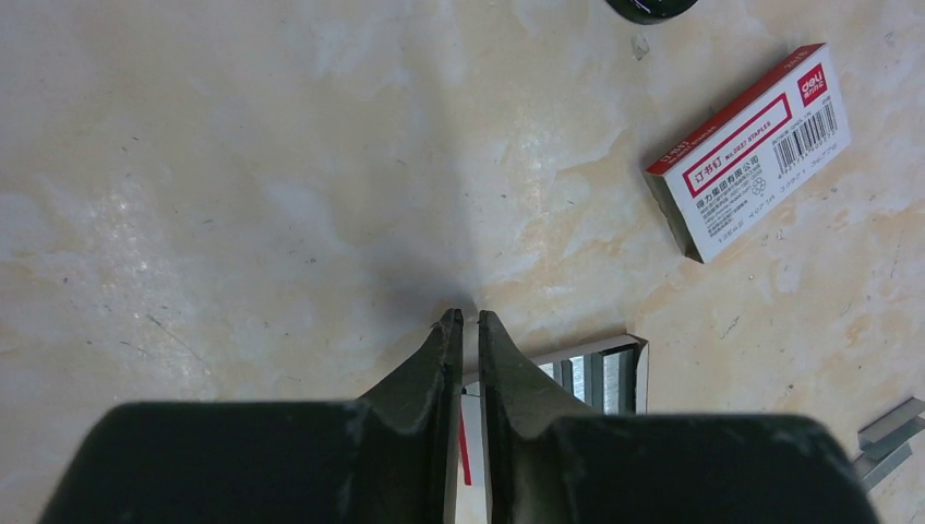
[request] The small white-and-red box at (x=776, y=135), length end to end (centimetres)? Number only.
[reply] 6.9
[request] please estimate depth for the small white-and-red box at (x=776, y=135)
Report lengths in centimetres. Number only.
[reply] 15.2
